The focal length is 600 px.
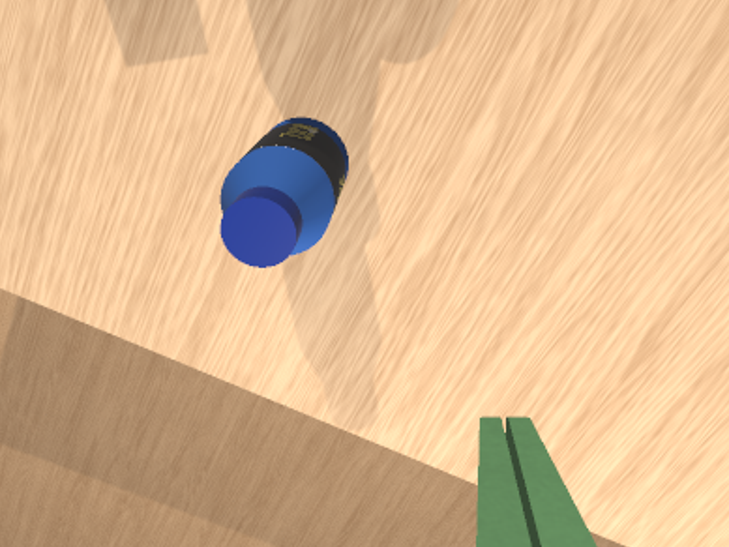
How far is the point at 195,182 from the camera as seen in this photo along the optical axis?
0.34 meters

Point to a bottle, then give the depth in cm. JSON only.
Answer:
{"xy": [283, 192], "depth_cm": 24.6}

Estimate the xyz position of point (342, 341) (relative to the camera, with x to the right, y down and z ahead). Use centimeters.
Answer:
(-1.3, 4.2, 38.0)

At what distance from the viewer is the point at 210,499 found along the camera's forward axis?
1.44m

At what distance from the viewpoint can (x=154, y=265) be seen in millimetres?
367

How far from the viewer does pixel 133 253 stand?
0.36 meters

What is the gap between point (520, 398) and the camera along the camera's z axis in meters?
0.39

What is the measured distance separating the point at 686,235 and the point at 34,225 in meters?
0.37

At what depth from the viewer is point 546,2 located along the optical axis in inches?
11.15

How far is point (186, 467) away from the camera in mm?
1403

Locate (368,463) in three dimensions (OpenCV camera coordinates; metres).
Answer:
(0.010, 0.418, 1.357)

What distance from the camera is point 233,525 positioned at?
1473mm
